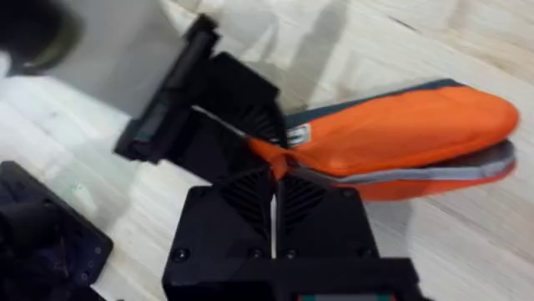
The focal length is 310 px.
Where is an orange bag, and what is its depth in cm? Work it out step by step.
Location: (386, 145)
Opposite edges: (377, 96), (398, 199)
Size in pixels = √((398 - 377)² + (199 - 96)²) = 105 px
Real size ≈ 8.6 cm
Depth = focal length × real size / size in pixels = 310 × 8.6 / 105 = 25.4 cm
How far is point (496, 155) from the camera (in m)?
0.219
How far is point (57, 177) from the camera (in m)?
0.399
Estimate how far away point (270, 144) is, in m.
0.238
